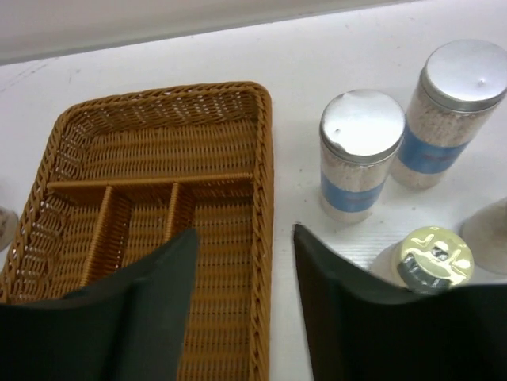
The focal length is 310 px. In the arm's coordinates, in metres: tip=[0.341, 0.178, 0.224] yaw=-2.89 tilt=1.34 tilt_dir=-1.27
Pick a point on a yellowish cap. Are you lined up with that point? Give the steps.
Yellowish cap: at (432, 262)
Spot straight below the gripper: (292, 296)
Error right in the image: about 0.108 m
Error up in the image: about 0.002 m
Image right, in the arm's axes = (cos(yaw), sin(yaw)) = (cos(-2.89), sin(-2.89)) = (-0.969, -0.249)
Image up, in the arm's axes = (-sin(yaw), cos(yaw)) = (0.249, -0.969)
Move = error right * image right + error up * image up = 0.108 * (-0.969, -0.249) + 0.002 * (0.249, -0.969) = (-0.104, -0.029) m
Goal = tip + move = (0.341, 0.178) + (-0.104, -0.029) = (0.237, 0.149) m
Length of the move = sqrt((-0.104)^2 + (-0.029)^2) = 0.108 m
Lined up (within 0.02 m)? 0.108 >= 0.02, so no
